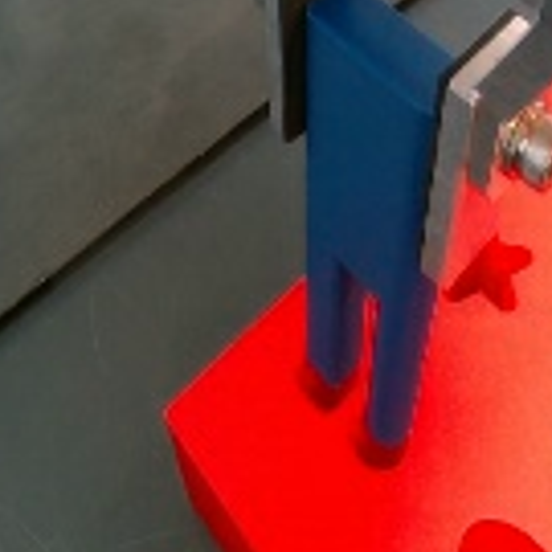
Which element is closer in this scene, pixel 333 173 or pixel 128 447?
pixel 333 173

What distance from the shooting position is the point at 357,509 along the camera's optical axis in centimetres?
19.3

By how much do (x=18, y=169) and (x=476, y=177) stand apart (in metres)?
0.240

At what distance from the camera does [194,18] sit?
1.107 ft

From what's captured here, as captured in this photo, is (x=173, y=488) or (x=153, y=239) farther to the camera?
(x=153, y=239)

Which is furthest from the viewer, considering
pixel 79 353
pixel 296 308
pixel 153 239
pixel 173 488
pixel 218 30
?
pixel 218 30

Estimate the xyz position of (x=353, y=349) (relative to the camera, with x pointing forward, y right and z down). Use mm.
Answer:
(196, 24, 17)

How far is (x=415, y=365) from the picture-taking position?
16.7 centimetres

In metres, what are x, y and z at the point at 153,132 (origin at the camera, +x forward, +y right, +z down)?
(0.328, -0.060, -0.053)

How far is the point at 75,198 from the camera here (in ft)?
1.021

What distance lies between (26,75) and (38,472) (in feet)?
0.436

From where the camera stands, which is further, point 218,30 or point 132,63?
point 218,30

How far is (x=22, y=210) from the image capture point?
0.985ft

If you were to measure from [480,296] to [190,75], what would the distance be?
181mm

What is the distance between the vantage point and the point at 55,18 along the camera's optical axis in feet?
1.004

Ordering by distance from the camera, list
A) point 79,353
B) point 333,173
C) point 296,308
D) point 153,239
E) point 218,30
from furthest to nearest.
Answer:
point 218,30 → point 153,239 → point 79,353 → point 296,308 → point 333,173

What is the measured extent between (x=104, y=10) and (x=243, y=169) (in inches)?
3.46

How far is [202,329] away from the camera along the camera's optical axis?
0.961ft

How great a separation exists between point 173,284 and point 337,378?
129 mm

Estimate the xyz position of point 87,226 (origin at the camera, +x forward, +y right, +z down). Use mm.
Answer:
(314, -89, -17)

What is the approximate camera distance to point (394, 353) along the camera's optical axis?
0.163m

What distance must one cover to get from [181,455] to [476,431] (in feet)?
0.324

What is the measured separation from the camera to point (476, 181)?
114 mm
